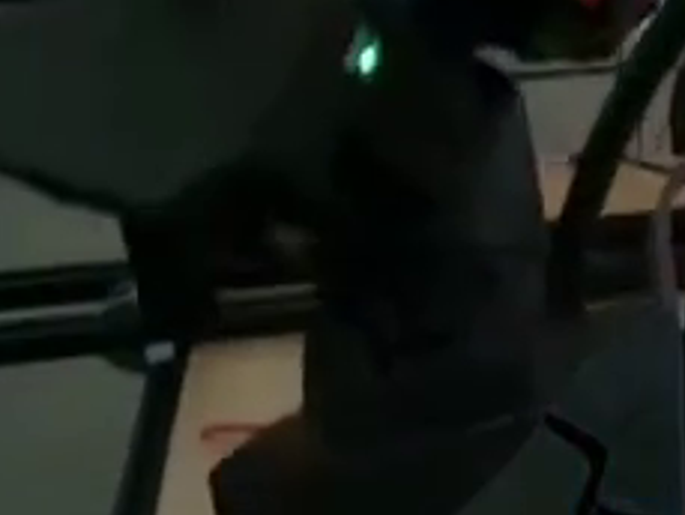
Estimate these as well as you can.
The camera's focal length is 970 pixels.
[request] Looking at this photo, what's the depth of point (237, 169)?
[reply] around 14.7 cm
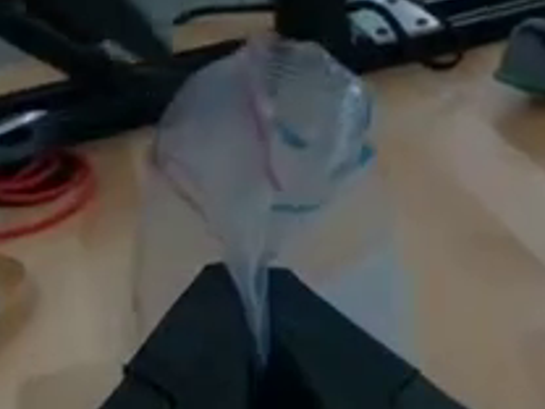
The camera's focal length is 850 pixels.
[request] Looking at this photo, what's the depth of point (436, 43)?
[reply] around 62.6 cm
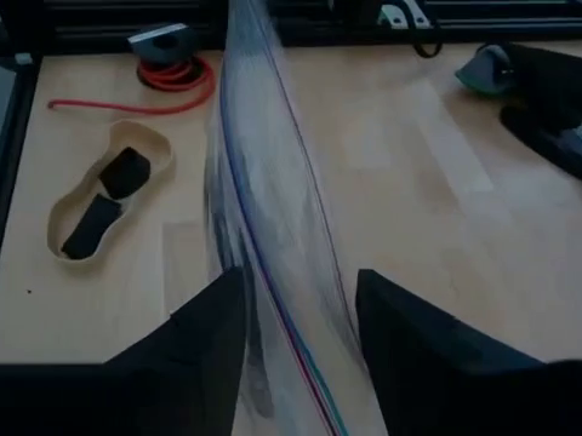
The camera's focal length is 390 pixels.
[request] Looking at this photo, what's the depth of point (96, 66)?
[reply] around 40.3 cm
